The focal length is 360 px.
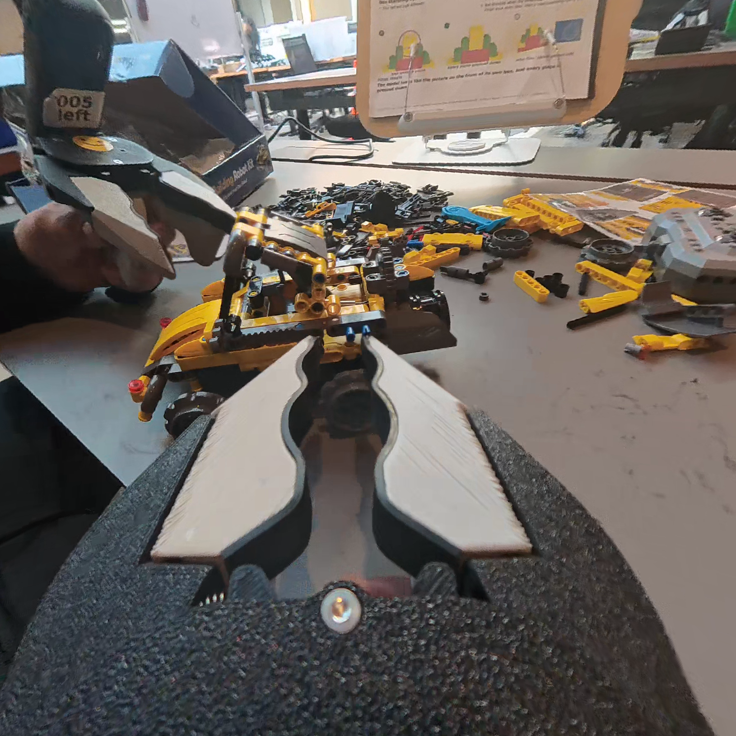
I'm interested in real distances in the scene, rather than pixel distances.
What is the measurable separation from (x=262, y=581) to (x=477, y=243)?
1.163 ft

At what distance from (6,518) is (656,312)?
0.520 metres

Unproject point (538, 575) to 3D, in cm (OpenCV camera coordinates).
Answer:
(2.8, 3.4, 6.1)

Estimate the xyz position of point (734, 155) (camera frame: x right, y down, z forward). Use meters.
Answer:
(0.467, -0.272, 0.513)

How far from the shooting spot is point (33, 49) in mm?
216

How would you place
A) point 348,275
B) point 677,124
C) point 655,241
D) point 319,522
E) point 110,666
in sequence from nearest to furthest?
point 110,666 < point 319,522 < point 348,275 < point 655,241 < point 677,124

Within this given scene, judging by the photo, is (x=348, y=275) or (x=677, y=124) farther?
(x=677, y=124)

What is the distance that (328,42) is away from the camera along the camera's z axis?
3987 millimetres

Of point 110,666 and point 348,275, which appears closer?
point 110,666

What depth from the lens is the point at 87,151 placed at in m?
0.254

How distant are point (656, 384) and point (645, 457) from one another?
0.187ft

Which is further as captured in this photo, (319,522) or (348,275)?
(348,275)

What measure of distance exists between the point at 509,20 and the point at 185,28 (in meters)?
3.202

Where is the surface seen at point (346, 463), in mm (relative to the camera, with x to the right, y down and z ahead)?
(-13, 49, 184)

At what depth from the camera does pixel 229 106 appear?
0.514 meters

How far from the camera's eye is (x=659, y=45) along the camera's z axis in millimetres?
1290

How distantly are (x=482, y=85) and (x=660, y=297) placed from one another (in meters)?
0.416

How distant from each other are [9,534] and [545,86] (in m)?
0.751

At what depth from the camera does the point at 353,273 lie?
8.23 inches

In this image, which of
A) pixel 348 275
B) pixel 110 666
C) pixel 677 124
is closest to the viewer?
pixel 110 666

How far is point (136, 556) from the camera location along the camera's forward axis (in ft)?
0.191

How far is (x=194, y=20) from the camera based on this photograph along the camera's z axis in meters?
2.587

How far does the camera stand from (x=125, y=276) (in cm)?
25.4
